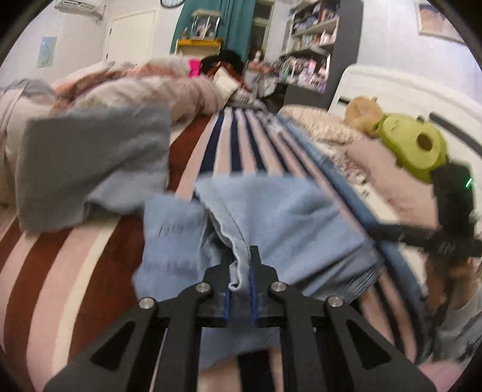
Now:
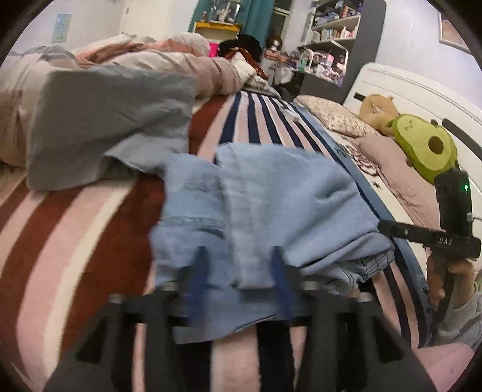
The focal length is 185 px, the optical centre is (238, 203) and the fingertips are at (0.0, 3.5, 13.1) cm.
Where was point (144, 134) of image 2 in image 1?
[124, 170]
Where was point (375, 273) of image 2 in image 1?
[362, 291]
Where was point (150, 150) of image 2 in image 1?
[130, 188]
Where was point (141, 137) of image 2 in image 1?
[121, 174]
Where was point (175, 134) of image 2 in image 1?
[153, 169]
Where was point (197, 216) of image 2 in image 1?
[173, 260]
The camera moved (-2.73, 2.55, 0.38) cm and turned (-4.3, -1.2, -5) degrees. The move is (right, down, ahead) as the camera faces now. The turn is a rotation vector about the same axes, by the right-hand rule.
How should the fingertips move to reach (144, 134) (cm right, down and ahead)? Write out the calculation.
In image 1: (124, 170)
Lens distortion: too large to triangulate
Depth ≈ 27.2 cm
Right of the camera ≈ -16.2 cm
Down from the camera ≈ -11.9 cm
Offset = (right, down, depth) - fingertips = (-16.2, -11.9, 27.2) - (0.0, 3.5, 13.1) = (-16.2, -15.4, 14.1) cm
Would the fingertips close on that exact spot? no
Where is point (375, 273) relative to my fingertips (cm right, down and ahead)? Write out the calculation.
In image 1: (362, 291)
Lens distortion: too large to triangulate
Depth ≈ 16.5 cm
Right of the camera ≈ 16.3 cm
Down from the camera ≈ 8.3 cm
Offset = (right, down, depth) - fingertips = (16.3, 8.3, 16.5) - (0.0, 3.5, 13.1) = (16.3, 4.8, 3.4) cm
Would the fingertips close on that exact spot? no
